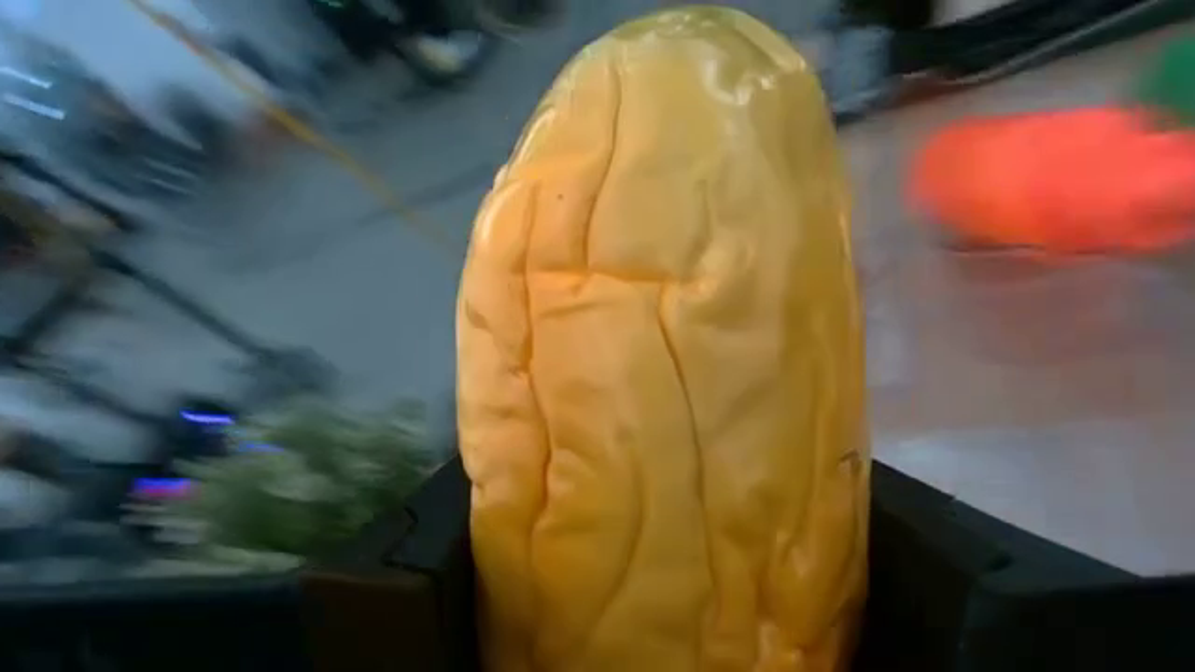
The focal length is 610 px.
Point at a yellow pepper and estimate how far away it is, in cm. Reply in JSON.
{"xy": [665, 450], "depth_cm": 6.4}
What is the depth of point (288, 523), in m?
0.27
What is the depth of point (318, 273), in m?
3.29
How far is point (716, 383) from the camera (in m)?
0.07
